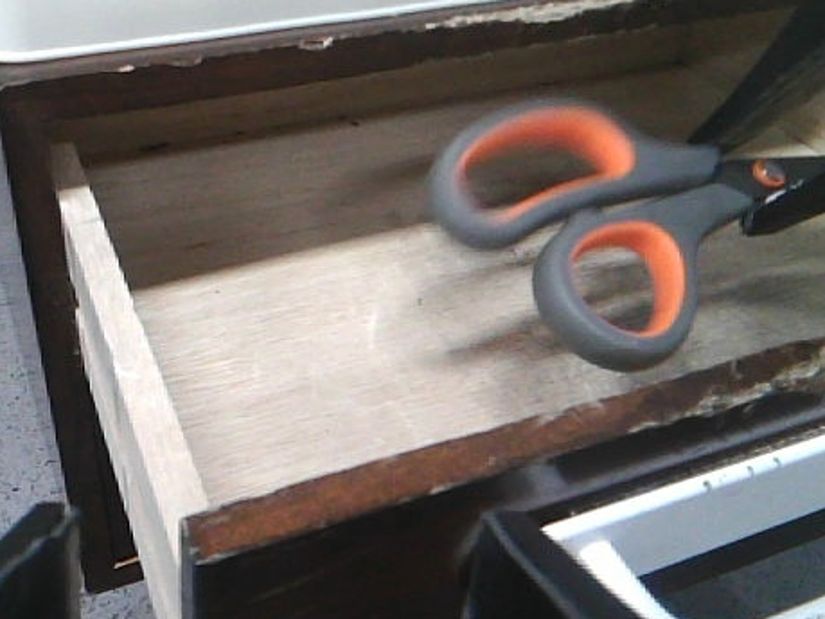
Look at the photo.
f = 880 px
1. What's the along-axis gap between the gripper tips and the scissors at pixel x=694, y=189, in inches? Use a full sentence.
The forward offset of the scissors at pixel x=694, y=189 from the gripper's fingertips along the approach axis is 6.1in.
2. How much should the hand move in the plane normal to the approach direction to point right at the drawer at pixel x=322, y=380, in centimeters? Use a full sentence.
The in-plane displacement from the gripper axis to the drawer at pixel x=322, y=380 amounts to 1.5cm right and 4.0cm down.
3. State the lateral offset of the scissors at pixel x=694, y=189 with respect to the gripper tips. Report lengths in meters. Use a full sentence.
To line the gripper up with the scissors at pixel x=694, y=189, it needs to move 0.122m right.
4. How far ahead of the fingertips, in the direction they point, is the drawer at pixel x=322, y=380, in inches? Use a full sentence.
The axial distance from the jaws to the drawer at pixel x=322, y=380 is 5.8in.
